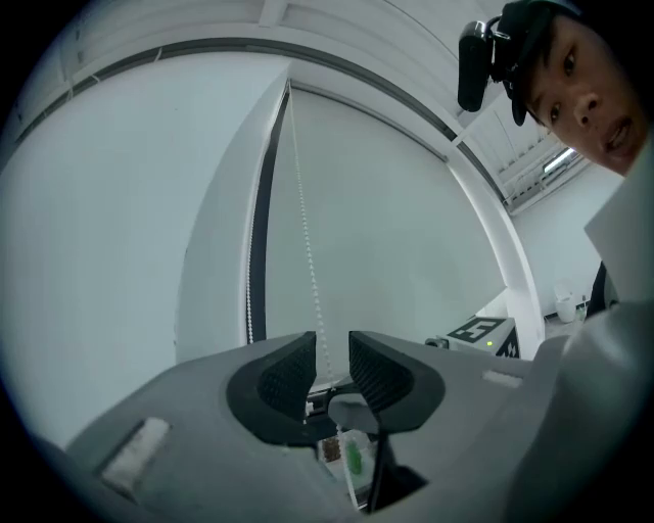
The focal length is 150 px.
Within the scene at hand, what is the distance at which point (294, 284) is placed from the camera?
246 millimetres

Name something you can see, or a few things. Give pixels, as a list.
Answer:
- bead chain [308, 245]

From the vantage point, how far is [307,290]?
0.816ft

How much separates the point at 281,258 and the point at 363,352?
20.2 centimetres

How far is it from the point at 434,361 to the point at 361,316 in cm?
21.5

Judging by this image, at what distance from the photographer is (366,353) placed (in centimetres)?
8.8

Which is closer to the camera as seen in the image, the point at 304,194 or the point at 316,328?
the point at 316,328

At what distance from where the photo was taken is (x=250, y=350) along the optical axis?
7.1cm

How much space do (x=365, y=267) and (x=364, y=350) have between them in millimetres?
224

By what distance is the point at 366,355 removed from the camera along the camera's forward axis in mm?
88

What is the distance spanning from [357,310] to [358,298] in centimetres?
2.1

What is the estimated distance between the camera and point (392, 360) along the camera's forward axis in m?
0.064

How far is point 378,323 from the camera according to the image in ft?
0.882

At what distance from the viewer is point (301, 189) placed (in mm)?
327

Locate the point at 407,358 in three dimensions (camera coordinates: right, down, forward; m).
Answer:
(0.039, 0.049, 0.063)

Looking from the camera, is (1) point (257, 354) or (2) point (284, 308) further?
(2) point (284, 308)

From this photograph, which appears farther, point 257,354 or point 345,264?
point 345,264

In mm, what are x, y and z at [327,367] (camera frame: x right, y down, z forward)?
(-1, 170, 213)
